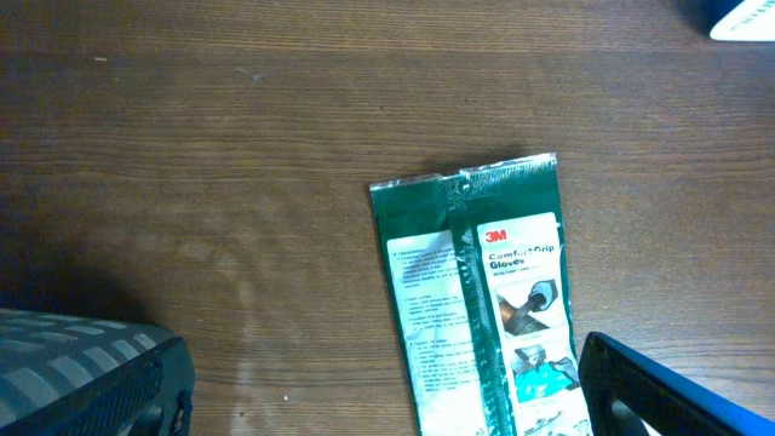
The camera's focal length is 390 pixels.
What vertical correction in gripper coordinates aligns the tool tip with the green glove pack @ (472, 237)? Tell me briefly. You'd move 7.2 cm down.
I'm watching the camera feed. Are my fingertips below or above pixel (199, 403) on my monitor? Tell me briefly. In the photo, the fingertips are above pixel (199, 403).
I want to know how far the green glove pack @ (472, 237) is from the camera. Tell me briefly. 29.9 cm, roughly.
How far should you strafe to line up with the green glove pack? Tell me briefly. Around 6.4 cm right.
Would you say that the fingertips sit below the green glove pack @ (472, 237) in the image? Yes.
